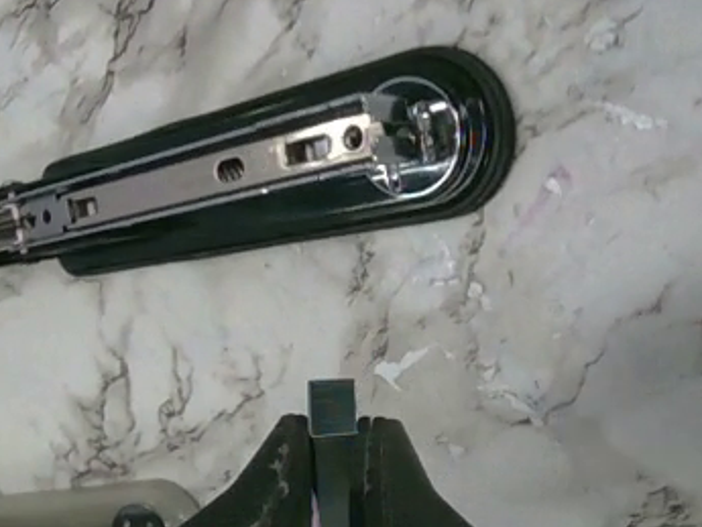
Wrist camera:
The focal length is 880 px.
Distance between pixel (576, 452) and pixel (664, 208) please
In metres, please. 0.064
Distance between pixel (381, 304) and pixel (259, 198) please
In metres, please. 0.043
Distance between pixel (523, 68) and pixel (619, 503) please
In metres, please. 0.107
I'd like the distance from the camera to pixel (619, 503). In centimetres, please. 21.0
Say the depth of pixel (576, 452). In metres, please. 0.214
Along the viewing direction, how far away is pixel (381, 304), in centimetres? 23.7
